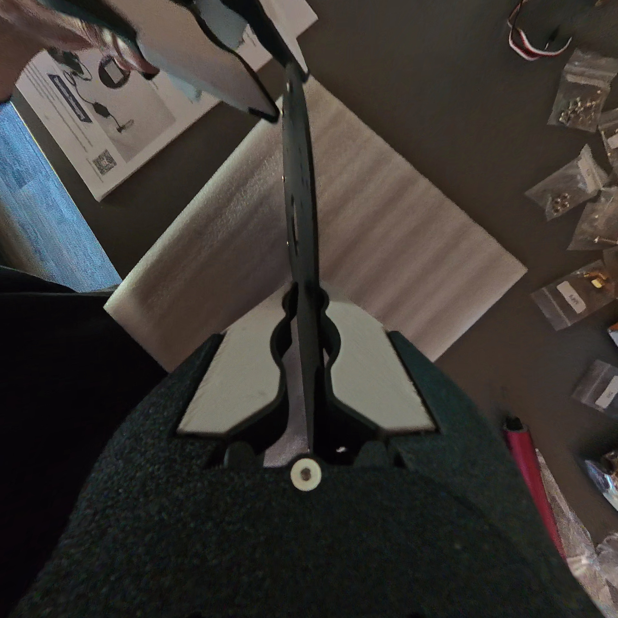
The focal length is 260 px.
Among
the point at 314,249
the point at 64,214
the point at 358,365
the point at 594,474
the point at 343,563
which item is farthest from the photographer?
the point at 64,214

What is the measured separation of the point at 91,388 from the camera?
208mm

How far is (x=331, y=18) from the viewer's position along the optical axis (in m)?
0.247

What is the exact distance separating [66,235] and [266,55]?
1788 millimetres

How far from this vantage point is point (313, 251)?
115mm

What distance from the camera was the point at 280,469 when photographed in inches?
2.06

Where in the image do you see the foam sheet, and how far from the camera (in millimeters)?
(384, 217), 245 millimeters

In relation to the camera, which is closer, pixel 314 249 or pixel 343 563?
pixel 343 563

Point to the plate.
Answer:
(299,187)

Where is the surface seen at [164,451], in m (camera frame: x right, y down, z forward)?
(-0.033, 0.033, 0.059)

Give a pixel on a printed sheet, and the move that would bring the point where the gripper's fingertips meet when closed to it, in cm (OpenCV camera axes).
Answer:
(100,127), offset (-21.7, -17.5, 11.9)

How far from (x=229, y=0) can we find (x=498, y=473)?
8.33 inches

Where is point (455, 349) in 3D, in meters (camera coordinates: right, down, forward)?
(0.138, 0.038, 0.245)

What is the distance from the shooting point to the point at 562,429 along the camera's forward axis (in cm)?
23.8

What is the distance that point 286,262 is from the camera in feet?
0.830

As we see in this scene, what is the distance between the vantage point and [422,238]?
24.2 cm

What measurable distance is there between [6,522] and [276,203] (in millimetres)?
278

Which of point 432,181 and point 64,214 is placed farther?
point 64,214

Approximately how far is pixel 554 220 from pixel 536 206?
2.0 centimetres

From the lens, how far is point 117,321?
0.273m
